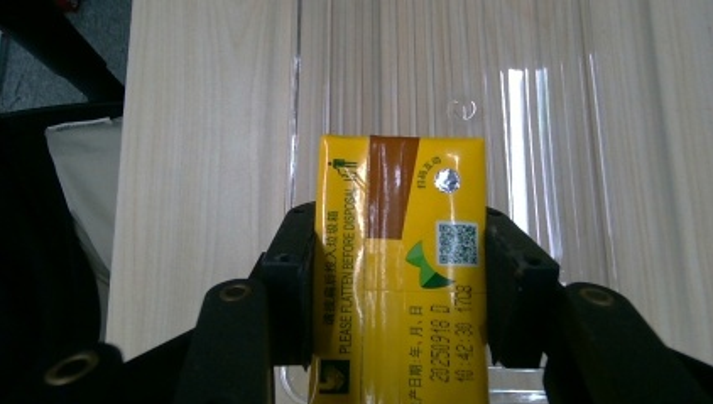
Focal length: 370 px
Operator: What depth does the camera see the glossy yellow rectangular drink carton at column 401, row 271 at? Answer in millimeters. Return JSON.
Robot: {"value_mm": 70}
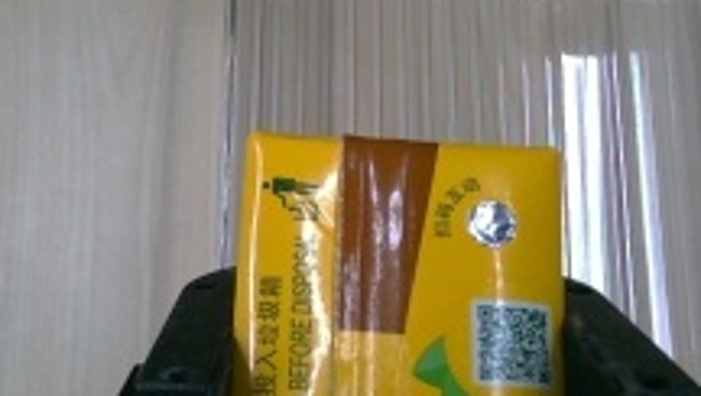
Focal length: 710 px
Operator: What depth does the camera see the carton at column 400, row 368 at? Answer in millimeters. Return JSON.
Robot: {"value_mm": 69}
